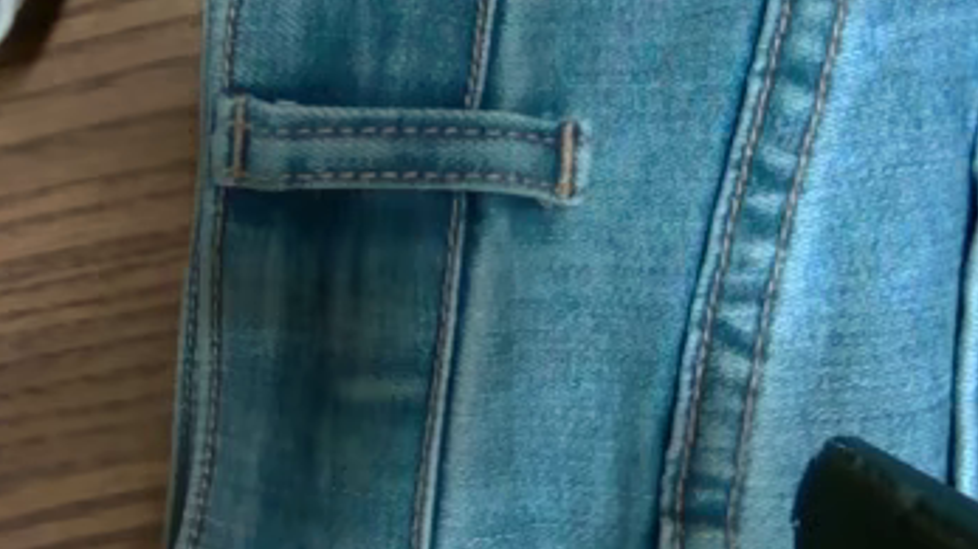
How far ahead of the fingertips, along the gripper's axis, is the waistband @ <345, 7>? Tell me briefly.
0.052 meters forward.
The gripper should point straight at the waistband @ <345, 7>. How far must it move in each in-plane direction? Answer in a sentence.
Correction is 0.003 meters to the left and 0.034 meters up.
